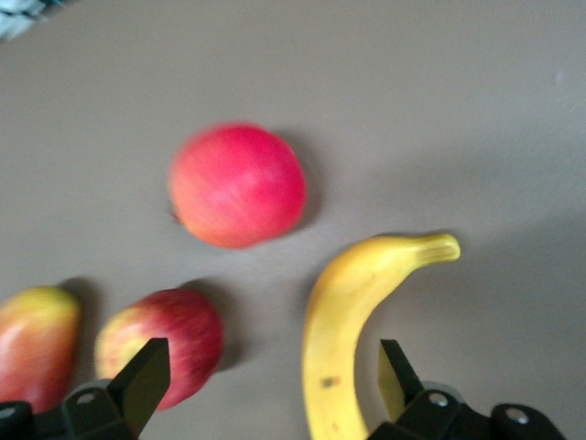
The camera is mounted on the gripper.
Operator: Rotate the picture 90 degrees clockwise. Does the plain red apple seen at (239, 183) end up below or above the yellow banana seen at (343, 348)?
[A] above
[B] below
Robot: A
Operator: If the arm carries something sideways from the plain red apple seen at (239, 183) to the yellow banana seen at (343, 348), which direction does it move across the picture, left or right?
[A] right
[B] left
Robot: A
